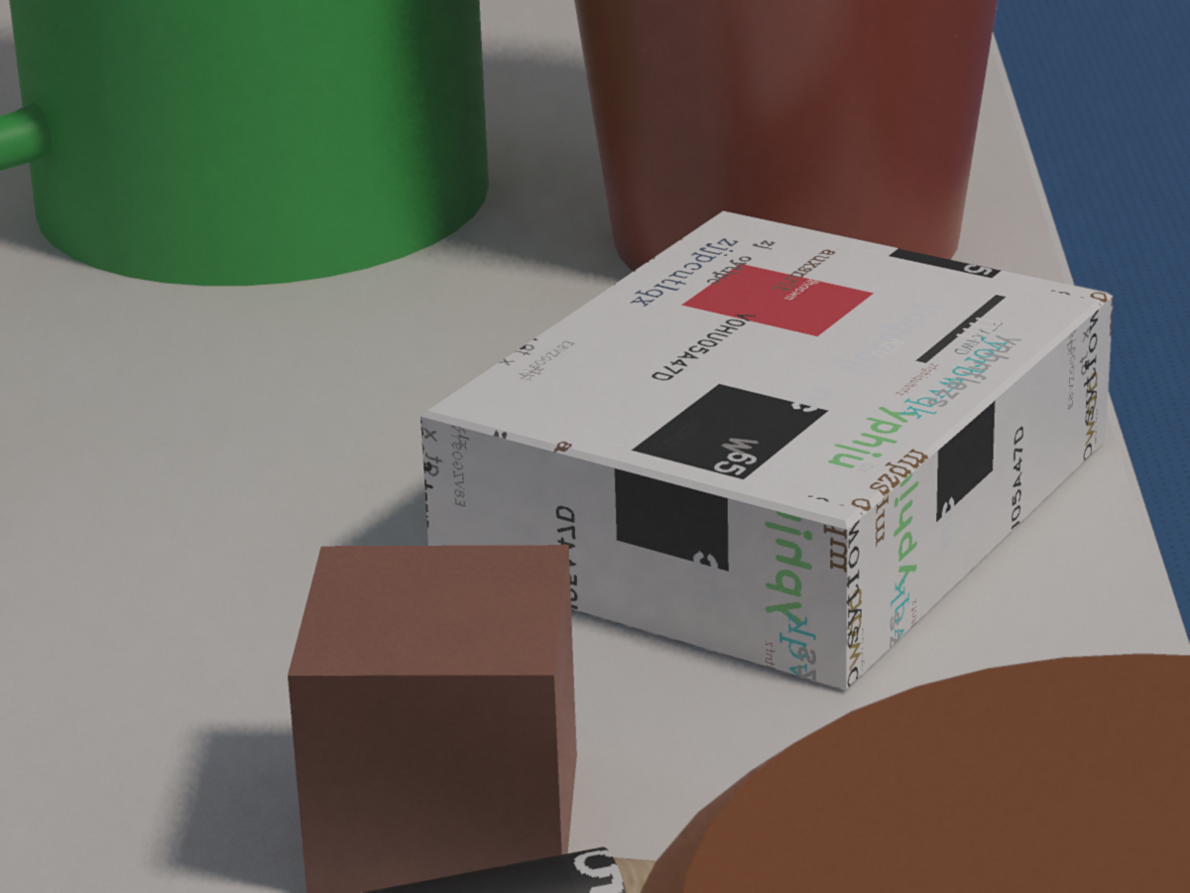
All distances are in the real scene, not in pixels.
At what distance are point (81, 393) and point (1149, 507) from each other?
5.895 ft

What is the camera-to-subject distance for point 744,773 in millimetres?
409

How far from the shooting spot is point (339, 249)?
558 mm

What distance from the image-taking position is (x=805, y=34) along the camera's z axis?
0.512 metres

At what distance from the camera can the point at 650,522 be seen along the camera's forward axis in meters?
0.433

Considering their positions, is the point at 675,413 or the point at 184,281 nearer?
the point at 675,413

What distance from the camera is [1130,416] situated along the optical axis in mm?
2379

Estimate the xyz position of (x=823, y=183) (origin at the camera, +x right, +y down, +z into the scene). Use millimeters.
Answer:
(39, -45, 528)

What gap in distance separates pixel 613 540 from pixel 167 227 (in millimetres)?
151

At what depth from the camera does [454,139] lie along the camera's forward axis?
0.570 metres

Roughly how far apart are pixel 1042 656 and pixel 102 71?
211 mm

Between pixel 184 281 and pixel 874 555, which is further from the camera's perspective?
pixel 184 281

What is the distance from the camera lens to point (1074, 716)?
214mm

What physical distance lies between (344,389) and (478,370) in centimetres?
2.3

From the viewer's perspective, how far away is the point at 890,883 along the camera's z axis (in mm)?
197

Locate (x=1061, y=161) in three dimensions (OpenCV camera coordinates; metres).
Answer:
(0.435, -0.266, 2.853)

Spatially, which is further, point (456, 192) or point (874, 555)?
point (456, 192)

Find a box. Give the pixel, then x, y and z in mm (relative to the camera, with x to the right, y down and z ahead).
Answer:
[776, 439], at (26, -1, 437)
